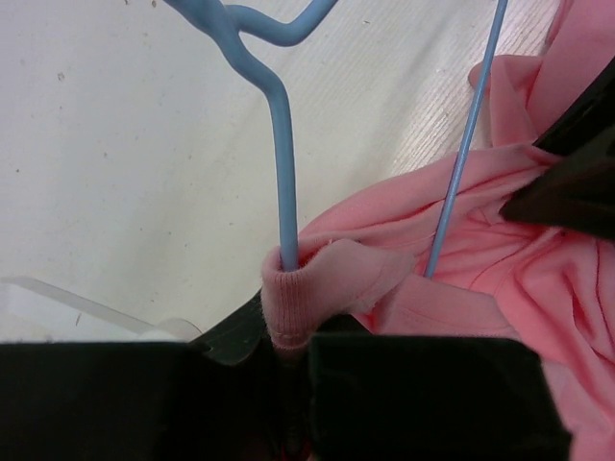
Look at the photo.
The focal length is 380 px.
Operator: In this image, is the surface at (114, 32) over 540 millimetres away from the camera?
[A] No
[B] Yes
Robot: [A] No
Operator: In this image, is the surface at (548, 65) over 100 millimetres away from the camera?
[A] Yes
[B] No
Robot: [A] Yes
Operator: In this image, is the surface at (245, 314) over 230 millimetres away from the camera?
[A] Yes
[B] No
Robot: [B] No
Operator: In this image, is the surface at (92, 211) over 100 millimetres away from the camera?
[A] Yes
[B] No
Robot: [A] Yes
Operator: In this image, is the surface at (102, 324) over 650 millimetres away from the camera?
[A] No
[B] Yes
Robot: [A] No
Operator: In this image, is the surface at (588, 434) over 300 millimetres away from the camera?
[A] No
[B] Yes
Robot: [A] No
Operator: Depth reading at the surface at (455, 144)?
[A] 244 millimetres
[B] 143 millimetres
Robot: [A] 244 millimetres
